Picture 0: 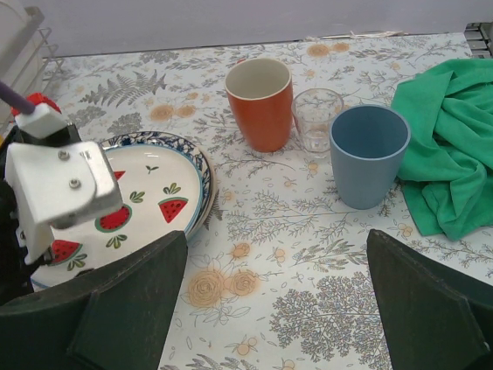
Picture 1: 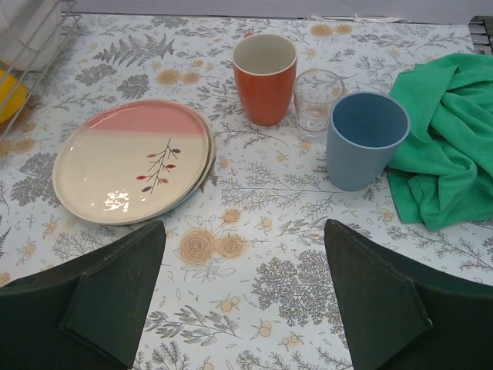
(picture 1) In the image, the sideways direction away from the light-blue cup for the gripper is left.
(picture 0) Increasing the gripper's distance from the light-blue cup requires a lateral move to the left.
